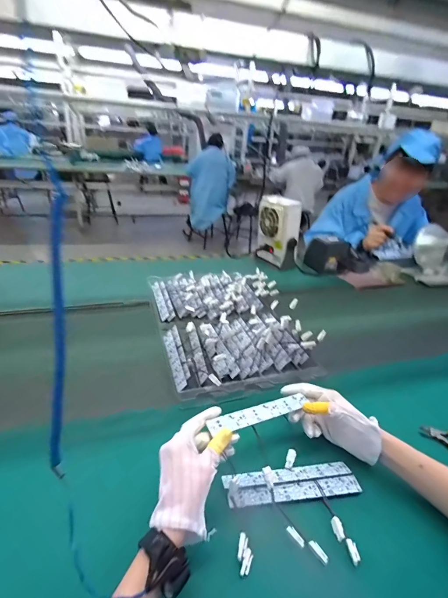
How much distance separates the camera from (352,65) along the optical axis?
78.8cm

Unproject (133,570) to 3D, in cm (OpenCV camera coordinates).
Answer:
(-8.5, 25.5, 29.4)

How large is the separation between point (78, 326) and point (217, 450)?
0.520m

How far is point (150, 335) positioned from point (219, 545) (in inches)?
17.20

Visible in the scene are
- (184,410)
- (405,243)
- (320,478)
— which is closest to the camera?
(320,478)

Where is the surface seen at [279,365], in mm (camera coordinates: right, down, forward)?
(118, 142, 668)

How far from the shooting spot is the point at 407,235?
4.660 ft

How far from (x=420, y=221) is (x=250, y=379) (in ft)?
4.124

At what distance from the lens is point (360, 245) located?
1.312 m

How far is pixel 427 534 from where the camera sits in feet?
1.403

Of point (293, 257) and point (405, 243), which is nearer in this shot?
point (293, 257)

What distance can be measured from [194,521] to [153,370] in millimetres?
399

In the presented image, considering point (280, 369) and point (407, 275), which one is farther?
point (407, 275)

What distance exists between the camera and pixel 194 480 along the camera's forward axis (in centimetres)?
34.9

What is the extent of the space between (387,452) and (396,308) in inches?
30.18

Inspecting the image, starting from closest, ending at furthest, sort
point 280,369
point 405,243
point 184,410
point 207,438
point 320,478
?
1. point 207,438
2. point 320,478
3. point 184,410
4. point 280,369
5. point 405,243

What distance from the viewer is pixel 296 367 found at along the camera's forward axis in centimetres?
68.1

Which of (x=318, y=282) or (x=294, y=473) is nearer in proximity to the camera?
(x=294, y=473)

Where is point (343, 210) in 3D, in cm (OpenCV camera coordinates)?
(54.4, -40.3, 141.7)

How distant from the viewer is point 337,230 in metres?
1.408

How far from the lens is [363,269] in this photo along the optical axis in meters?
1.231

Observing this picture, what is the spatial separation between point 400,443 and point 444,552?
137 mm

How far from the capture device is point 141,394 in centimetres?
67.4
